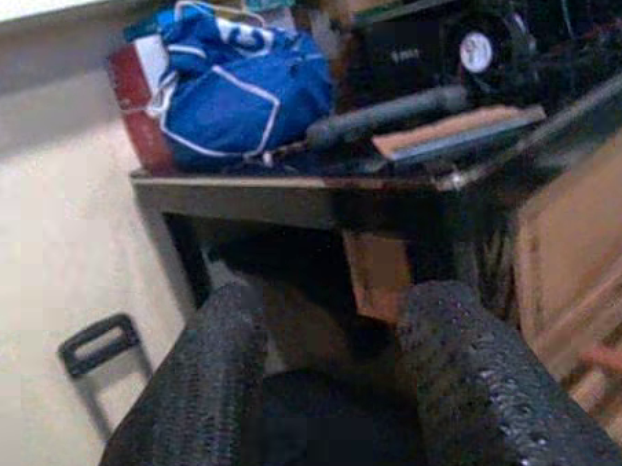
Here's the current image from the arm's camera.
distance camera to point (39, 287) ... 0.94 m
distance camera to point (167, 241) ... 1.01 m
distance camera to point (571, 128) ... 0.62 m
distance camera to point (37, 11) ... 0.76 m
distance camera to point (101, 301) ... 1.01 m
